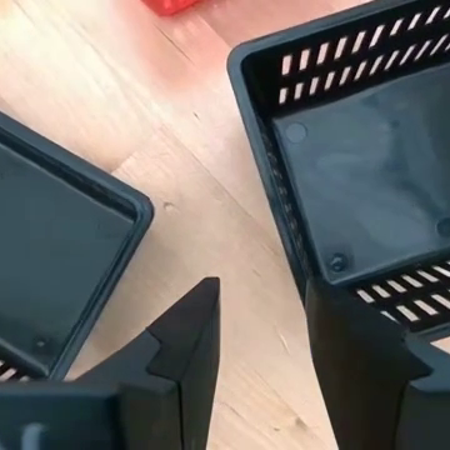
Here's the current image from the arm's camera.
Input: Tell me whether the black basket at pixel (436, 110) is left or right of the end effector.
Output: That's right.
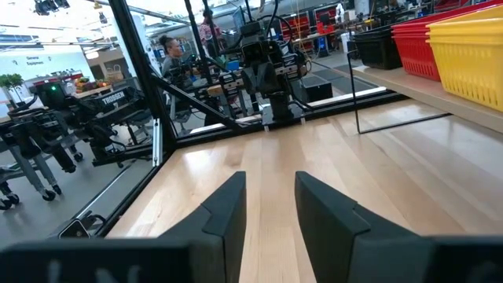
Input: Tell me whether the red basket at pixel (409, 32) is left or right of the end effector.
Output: That's right.
